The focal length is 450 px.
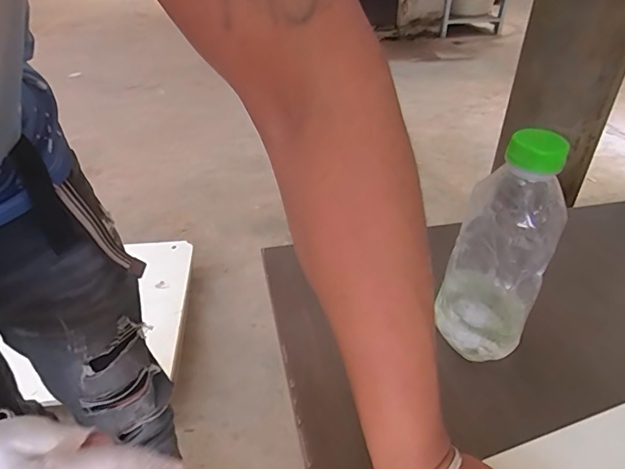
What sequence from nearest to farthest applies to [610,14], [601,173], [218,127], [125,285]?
1. [125,285]
2. [610,14]
3. [601,173]
4. [218,127]

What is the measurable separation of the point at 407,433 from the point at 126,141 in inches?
83.97

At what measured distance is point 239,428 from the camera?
105.8 cm

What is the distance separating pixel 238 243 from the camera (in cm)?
157.5

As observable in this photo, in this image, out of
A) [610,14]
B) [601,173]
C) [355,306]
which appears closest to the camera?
[355,306]

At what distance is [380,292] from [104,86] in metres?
2.578

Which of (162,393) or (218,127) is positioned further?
(218,127)

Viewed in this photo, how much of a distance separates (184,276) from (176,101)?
153.4 centimetres

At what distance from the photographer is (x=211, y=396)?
1.130m

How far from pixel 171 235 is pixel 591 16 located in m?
1.345

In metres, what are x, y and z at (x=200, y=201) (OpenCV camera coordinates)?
(-0.453, -0.136, 1.828)

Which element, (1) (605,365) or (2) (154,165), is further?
(2) (154,165)

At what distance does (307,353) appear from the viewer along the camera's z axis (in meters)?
0.435

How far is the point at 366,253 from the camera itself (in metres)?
0.248

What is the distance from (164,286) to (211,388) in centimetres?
32.3

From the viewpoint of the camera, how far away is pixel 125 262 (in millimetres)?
584

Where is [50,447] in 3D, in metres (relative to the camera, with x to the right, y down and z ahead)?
(-0.188, 0.153, 0.324)

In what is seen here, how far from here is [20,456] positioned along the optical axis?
316 millimetres

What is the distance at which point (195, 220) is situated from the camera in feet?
5.426

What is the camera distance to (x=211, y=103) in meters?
2.513

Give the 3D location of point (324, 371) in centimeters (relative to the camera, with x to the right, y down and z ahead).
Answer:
(1.1, 12.7, 41.8)

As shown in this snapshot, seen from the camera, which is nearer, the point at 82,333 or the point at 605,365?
the point at 605,365

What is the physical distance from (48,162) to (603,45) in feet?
2.494
